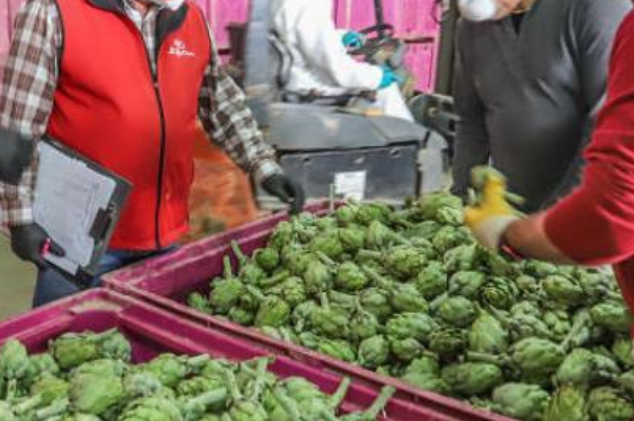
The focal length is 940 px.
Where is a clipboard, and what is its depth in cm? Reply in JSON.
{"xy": [76, 208], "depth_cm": 194.1}
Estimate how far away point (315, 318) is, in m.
2.039
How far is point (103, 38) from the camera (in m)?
2.346
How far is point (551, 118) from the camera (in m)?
2.811
